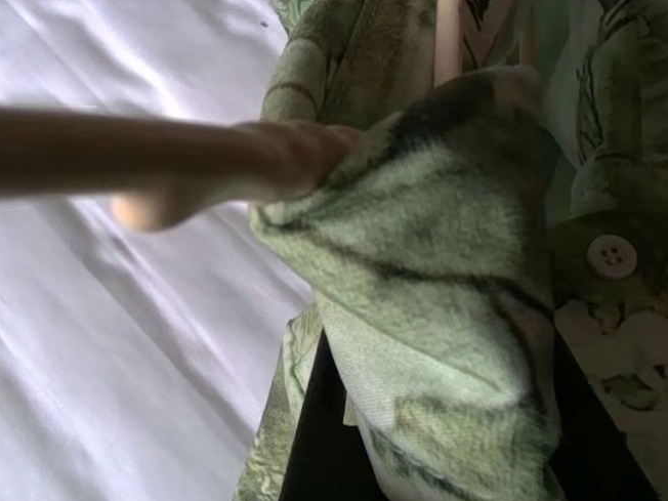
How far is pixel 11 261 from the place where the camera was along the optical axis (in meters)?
0.300

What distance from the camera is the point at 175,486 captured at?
27.1cm

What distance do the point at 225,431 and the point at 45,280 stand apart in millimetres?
106

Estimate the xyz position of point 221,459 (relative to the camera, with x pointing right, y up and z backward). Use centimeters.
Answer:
(-4.7, -8.7, -27.4)

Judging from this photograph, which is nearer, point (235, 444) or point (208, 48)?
point (235, 444)

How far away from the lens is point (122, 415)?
279 mm

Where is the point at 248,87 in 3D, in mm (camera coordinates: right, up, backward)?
(-42, 80, -327)

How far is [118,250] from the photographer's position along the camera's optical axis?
30.3 cm

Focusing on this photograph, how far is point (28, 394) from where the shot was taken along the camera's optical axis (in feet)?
0.923

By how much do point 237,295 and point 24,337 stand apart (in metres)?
0.093

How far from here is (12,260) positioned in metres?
0.300

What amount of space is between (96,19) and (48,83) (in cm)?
4.1

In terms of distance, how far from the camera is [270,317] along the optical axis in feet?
0.965

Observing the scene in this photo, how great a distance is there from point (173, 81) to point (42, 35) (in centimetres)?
7.4

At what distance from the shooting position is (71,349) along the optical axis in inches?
11.31

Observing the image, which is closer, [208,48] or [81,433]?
[81,433]
